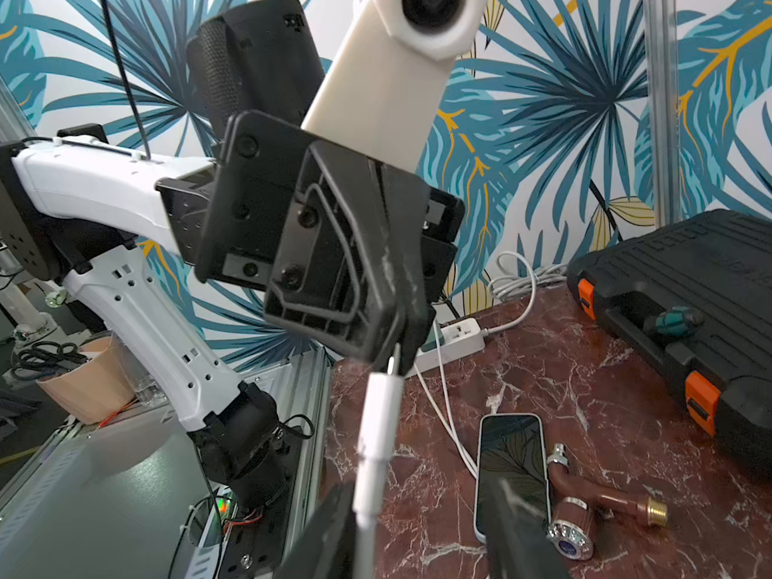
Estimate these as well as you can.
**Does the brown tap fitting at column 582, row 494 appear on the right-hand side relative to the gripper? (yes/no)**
yes

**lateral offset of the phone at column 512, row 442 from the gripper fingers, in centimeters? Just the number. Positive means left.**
-10.7

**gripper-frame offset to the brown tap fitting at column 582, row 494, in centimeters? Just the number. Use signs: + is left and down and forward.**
-15.6, 25.5, 19.1

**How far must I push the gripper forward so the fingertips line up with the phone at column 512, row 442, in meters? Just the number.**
0.272

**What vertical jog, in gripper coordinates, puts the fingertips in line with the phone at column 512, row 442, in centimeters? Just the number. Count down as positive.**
28.1

